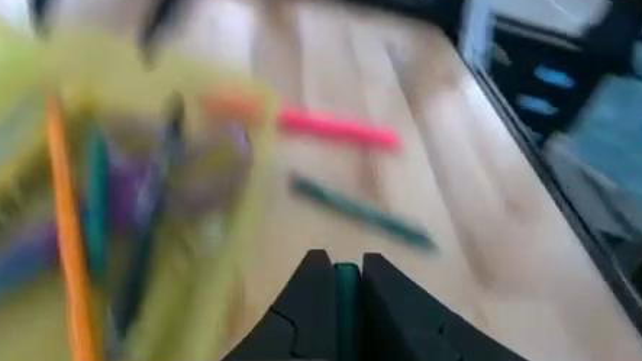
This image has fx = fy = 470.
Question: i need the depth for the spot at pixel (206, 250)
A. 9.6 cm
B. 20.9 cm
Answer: B

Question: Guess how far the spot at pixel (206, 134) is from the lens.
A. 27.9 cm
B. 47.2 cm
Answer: A

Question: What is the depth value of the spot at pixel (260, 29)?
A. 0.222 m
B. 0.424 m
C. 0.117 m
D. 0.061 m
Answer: B

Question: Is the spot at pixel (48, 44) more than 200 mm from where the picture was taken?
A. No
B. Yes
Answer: B

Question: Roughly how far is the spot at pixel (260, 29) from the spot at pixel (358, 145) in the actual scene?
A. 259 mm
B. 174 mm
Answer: B

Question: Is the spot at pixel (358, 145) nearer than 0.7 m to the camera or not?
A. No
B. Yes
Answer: B

